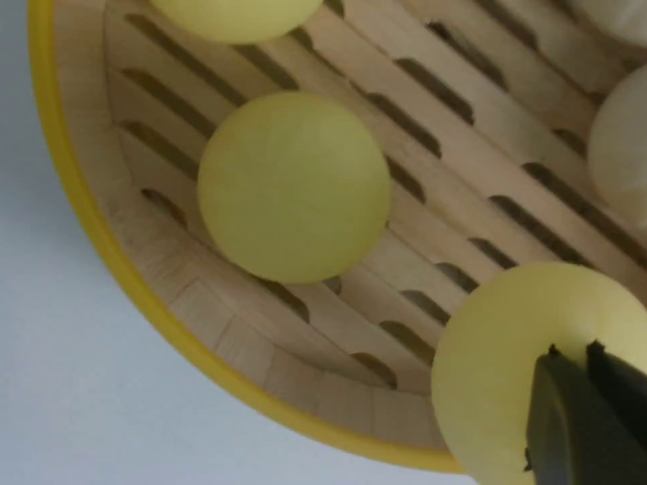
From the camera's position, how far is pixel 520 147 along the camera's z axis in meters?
0.187

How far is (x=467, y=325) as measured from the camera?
12.4 centimetres

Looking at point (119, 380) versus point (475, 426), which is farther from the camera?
point (119, 380)

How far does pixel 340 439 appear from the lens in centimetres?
17.5

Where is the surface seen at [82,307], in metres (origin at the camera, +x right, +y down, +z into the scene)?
(-0.094, 0.026, 0.241)

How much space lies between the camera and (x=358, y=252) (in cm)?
17.1

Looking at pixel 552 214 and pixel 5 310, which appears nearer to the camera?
pixel 552 214

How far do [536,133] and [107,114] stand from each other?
0.434ft

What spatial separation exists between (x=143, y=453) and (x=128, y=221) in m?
0.118

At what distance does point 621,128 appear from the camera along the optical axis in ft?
0.528

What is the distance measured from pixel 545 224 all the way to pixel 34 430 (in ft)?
0.711

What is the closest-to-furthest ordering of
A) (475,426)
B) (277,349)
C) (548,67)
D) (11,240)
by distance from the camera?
(475,426) < (548,67) < (277,349) < (11,240)

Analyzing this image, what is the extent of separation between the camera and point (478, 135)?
7.41 inches

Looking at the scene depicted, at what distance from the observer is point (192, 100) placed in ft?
0.641

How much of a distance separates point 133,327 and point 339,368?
87 millimetres

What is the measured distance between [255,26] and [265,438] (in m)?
0.159

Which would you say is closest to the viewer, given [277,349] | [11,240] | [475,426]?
[475,426]

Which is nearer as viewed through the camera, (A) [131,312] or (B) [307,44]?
(B) [307,44]

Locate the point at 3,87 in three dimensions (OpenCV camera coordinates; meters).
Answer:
(-0.116, -0.056, 0.227)

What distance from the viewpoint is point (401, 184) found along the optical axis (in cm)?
19.4

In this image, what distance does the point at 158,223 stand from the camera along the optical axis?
7.82 inches

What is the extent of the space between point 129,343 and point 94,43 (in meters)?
0.115

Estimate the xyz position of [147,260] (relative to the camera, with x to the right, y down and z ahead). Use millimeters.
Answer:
(-51, 5, 178)
